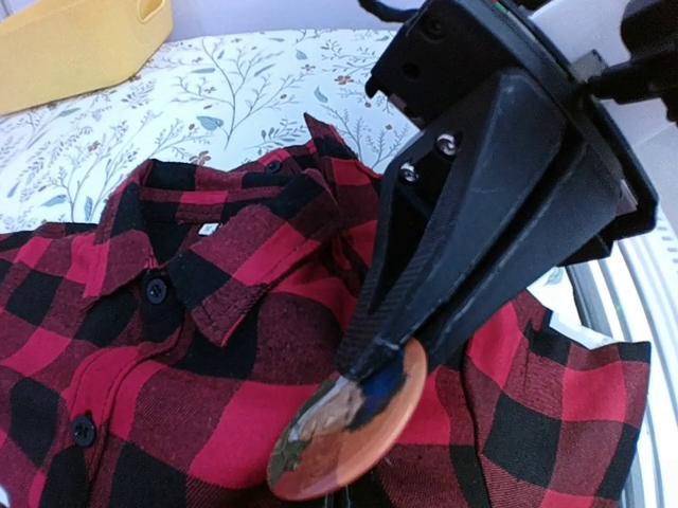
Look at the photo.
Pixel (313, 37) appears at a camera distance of 0.390 metres.
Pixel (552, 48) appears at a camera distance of 0.078 metres.
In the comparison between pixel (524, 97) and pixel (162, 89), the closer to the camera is pixel (524, 97).
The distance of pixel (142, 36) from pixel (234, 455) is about 0.438 metres.
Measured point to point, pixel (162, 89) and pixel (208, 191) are 0.202 metres apart.
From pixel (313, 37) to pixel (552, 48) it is 0.382 metres.
